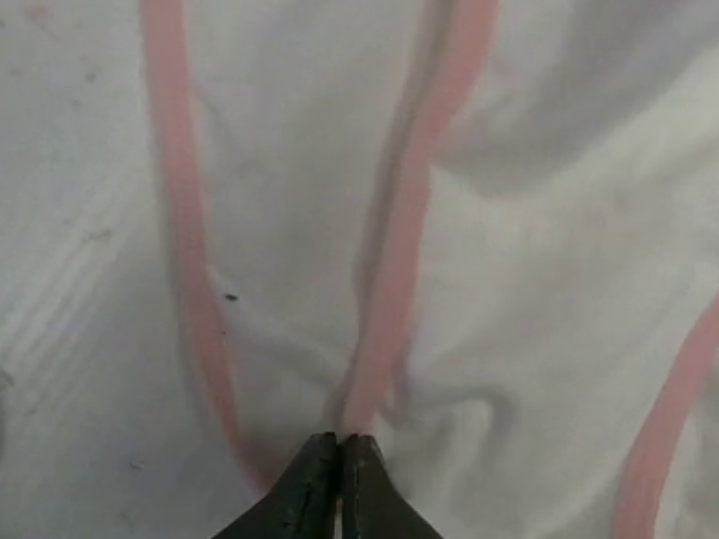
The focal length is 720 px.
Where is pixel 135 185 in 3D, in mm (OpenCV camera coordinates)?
(-42, -16, 140)

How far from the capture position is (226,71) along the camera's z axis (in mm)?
139

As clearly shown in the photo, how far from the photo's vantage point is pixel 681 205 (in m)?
0.155

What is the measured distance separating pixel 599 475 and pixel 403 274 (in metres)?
0.068

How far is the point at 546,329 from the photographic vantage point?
0.154m

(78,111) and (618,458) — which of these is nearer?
(78,111)

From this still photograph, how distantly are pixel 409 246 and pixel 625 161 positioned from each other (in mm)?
50

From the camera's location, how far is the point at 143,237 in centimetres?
14.1

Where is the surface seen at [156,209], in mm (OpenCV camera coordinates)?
(-39, -11, 141)

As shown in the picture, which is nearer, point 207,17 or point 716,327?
point 207,17

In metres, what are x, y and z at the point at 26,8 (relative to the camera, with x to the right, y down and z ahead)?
(-0.059, -0.046, 0.133)

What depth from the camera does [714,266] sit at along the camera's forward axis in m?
0.159

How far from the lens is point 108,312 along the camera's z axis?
14.2 centimetres

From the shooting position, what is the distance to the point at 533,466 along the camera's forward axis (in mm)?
158

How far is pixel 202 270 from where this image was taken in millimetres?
143

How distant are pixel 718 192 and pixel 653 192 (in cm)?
1.5

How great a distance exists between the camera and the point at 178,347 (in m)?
0.145

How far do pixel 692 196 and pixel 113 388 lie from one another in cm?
12.8

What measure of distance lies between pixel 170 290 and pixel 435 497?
0.235 ft

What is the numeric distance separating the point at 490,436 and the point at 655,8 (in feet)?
0.314
